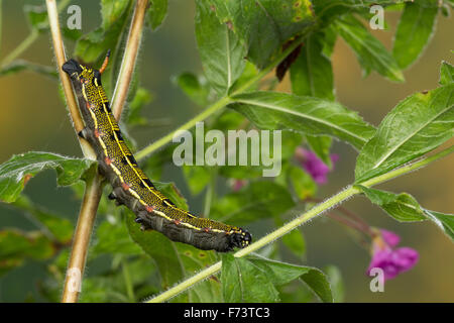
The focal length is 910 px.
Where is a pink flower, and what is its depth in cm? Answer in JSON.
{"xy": [391, 255], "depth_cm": 30.0}
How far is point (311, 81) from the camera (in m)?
0.257
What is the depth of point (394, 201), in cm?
20.0
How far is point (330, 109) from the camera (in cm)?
22.5
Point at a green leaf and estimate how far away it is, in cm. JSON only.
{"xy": [304, 116], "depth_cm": 22.7}
